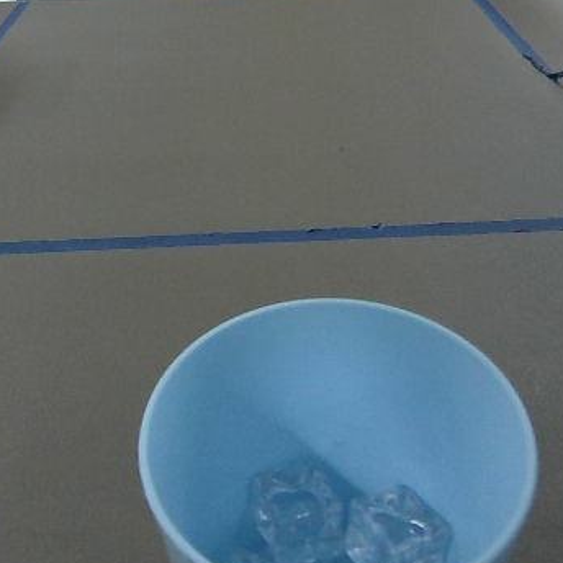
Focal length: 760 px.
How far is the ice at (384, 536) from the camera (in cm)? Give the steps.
Physical span ≈ 2.7 cm
Edge pixels: (346, 536), (450, 536)
Apparent span = 450 - 346 = 104 px
Distance from the camera = focal length * physical span / apparent span = 760 * 2.7 / 104 = 19.7 cm
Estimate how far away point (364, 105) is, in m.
0.47
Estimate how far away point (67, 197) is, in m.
0.40
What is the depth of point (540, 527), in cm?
22.5
